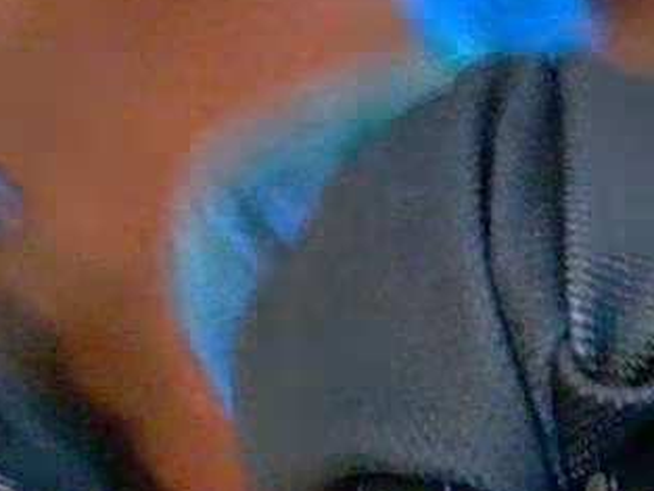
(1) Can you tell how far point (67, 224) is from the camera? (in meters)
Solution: 0.45 meters
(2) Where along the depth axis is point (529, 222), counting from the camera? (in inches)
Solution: 3 inches
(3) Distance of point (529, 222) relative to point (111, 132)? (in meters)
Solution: 0.40 meters
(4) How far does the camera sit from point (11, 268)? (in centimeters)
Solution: 46 centimeters
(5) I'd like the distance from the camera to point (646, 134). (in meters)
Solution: 0.09 meters
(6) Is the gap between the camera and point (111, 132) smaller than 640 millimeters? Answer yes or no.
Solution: yes
